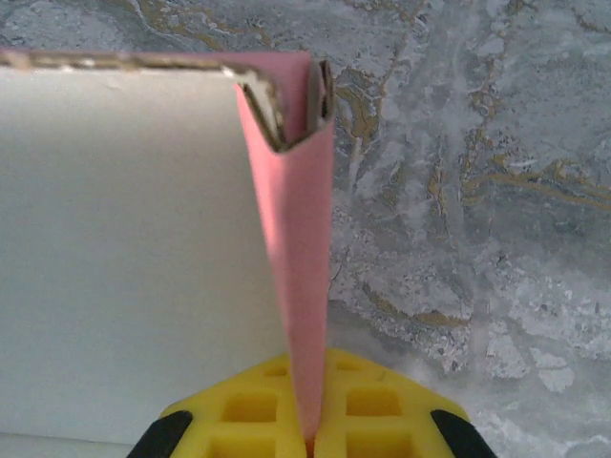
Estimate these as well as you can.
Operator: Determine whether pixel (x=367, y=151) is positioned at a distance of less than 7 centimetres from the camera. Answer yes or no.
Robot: no
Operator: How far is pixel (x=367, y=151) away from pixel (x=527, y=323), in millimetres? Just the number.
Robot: 86
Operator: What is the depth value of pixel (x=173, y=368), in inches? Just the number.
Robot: 5.1
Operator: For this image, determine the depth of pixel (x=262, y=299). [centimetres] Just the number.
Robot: 12.4
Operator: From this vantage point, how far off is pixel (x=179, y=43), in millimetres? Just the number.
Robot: 156
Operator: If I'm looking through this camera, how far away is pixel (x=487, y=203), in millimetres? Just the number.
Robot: 140
